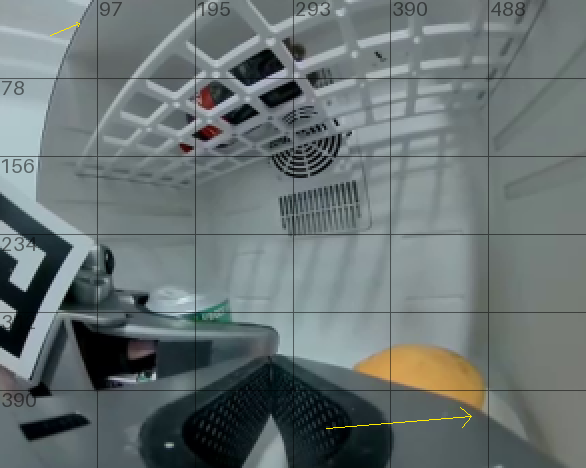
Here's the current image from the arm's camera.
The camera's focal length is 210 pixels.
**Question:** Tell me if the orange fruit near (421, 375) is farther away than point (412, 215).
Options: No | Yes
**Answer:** No

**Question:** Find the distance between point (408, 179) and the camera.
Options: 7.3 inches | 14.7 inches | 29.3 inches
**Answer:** 7.3 inches

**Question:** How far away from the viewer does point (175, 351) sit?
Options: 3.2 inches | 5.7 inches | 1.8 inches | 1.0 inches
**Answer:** 3.2 inches

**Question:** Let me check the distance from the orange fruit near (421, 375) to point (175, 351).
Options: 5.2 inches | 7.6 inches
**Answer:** 5.2 inches

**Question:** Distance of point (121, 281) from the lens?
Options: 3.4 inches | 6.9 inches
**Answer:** 6.9 inches

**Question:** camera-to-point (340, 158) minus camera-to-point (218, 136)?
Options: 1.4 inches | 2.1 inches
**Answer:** 1.4 inches

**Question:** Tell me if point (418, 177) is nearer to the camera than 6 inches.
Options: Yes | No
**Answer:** No

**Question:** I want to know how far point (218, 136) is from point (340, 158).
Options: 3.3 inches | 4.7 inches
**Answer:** 4.7 inches

